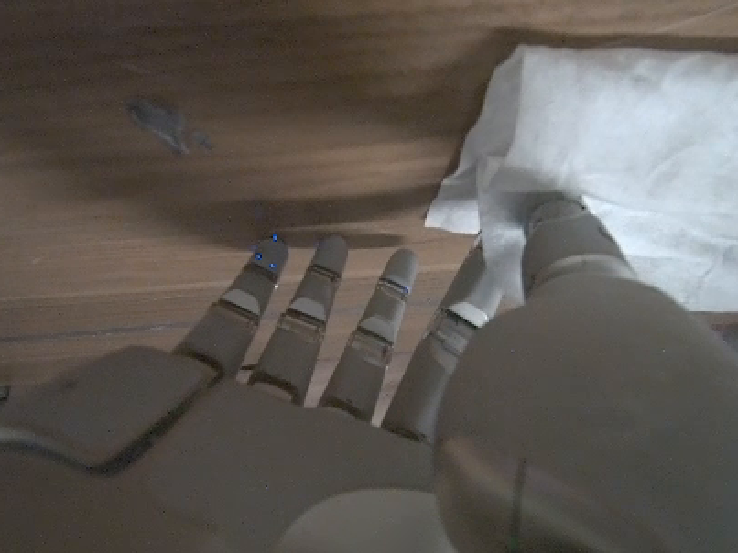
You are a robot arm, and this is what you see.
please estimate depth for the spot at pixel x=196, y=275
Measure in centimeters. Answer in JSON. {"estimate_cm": 20.2}
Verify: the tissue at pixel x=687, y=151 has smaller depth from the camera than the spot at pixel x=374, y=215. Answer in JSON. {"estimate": true}
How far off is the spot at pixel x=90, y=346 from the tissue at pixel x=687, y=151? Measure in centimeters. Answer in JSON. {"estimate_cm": 38.1}
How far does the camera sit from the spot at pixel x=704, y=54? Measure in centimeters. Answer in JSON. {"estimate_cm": 9.4}
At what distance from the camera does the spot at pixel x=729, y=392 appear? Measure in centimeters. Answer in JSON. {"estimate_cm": 5.1}
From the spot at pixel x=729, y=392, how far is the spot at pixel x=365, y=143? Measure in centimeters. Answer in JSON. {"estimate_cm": 9.6}
